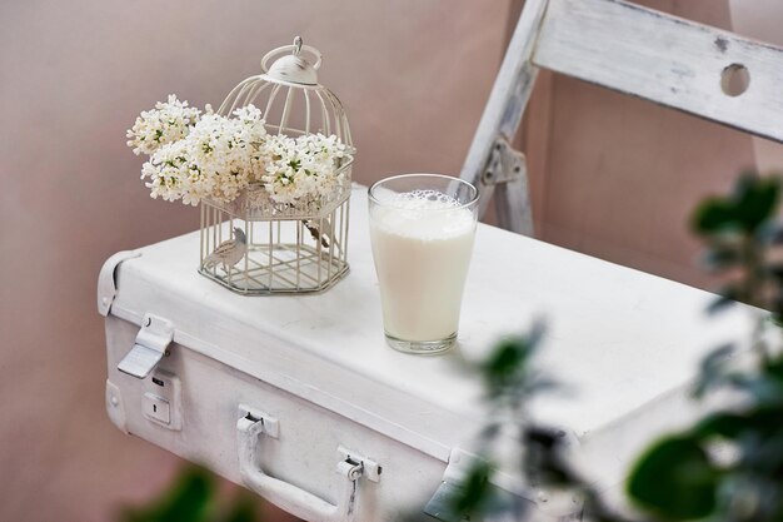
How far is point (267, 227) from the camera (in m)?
1.72
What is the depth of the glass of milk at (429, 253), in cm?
159.0
